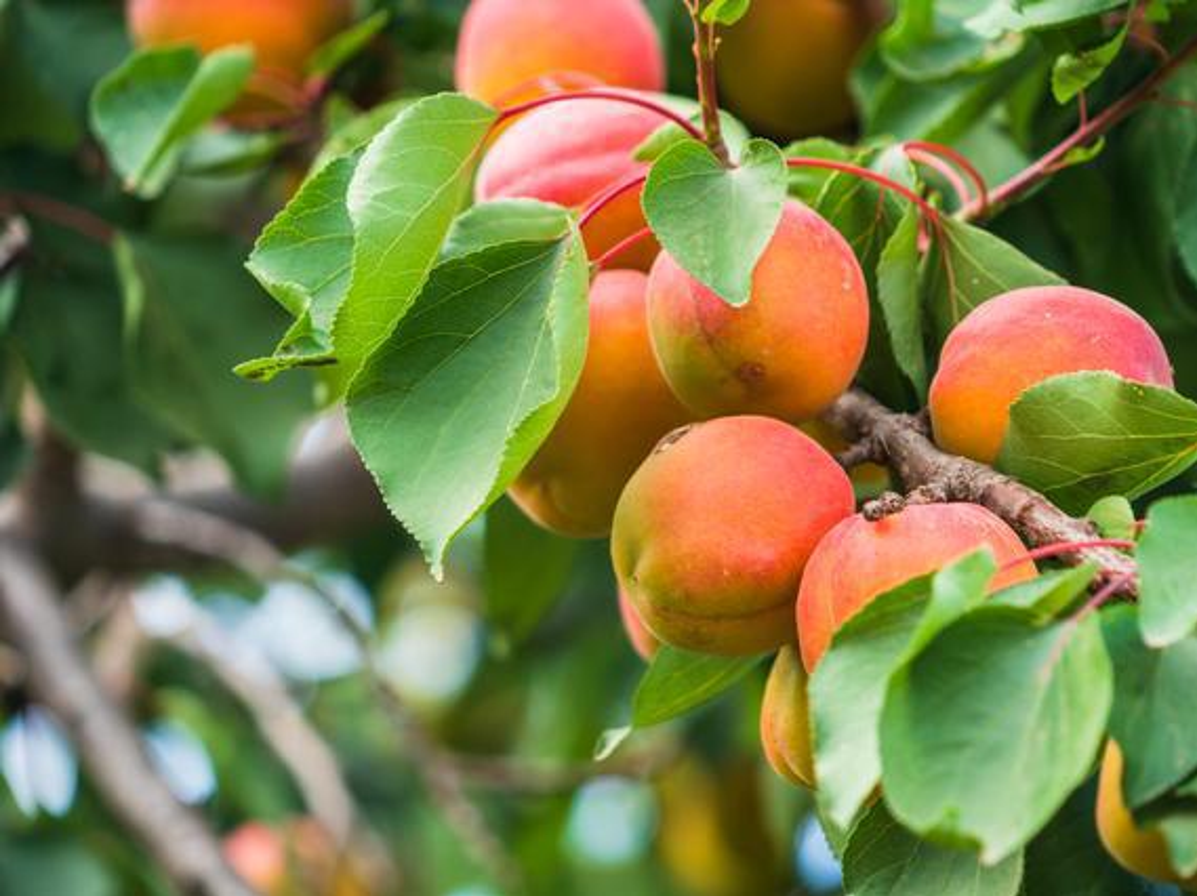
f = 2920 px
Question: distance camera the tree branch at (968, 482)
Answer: 547 mm

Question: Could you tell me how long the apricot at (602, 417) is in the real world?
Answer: 54 mm

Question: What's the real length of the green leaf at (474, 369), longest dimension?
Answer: 65 mm

